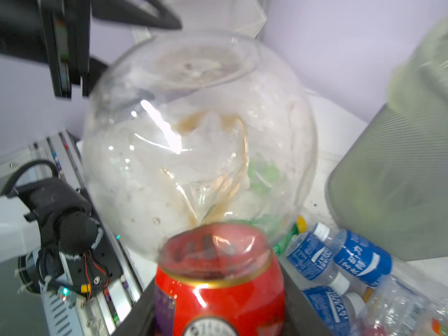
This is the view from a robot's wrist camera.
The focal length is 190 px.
Operator: distance from camera to the surface at x=423, y=230 (cm)?
Robot: 27.3 cm
Operator: What is the distance between the camera and the surface at x=81, y=23 (cm)?
Robot: 12.9 cm
Operator: Is the surface at x=347, y=83 more distant from the camera than 100 cm? Reply YES or NO.
Robot: NO
Operator: distance camera the surface at x=300, y=273
(Unit: cm)
Robot: 32.8 cm
